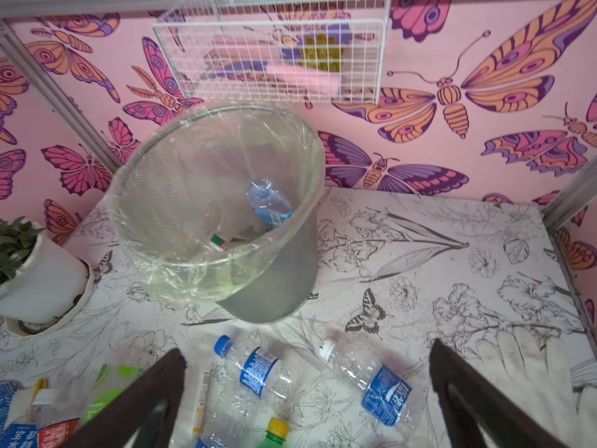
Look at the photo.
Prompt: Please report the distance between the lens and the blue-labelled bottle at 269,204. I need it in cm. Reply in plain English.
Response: Measured from the camera, the blue-labelled bottle at 269,204 is 42.5 centimeters away.

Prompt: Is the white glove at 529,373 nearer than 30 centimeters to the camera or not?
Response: no

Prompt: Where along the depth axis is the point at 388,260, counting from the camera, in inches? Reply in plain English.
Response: Measured from the camera, the point at 388,260 is 20.8 inches away.

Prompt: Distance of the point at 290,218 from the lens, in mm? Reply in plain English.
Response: Measured from the camera, the point at 290,218 is 258 millimeters away.

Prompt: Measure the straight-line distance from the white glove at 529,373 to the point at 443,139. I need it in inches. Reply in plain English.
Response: Straight-line distance, the white glove at 529,373 to the point at 443,139: 15.9 inches.

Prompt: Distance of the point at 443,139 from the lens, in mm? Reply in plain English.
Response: From the lens, the point at 443,139 is about 501 millimeters away.

